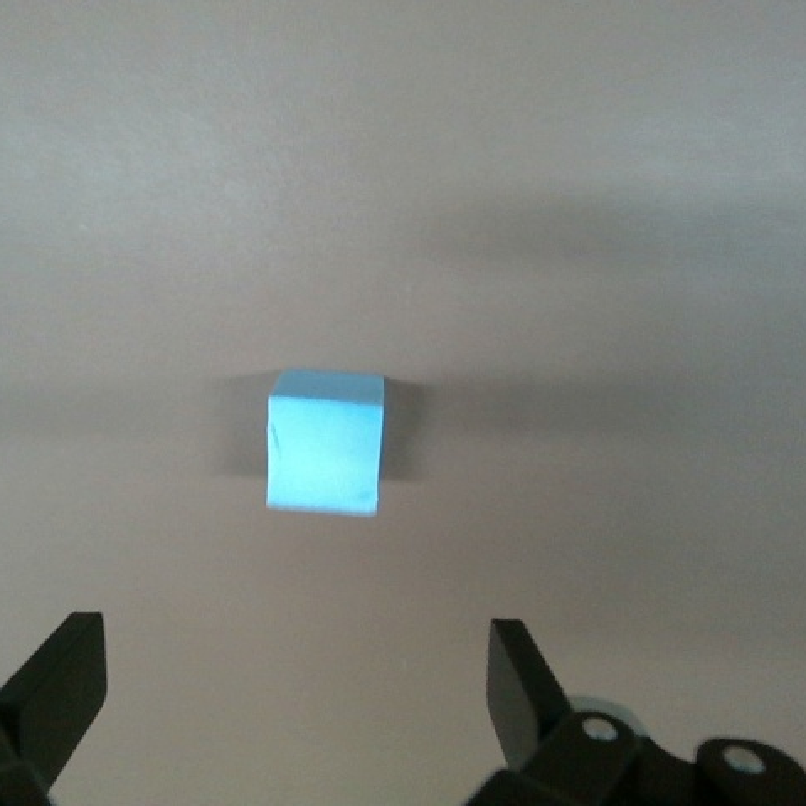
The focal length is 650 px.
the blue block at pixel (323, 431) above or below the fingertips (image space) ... above
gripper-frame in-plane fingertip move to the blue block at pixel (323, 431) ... right: 0.2 centimeters; up: 3.5 centimeters
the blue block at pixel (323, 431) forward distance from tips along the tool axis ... 18.2 centimeters
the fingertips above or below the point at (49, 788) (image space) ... above
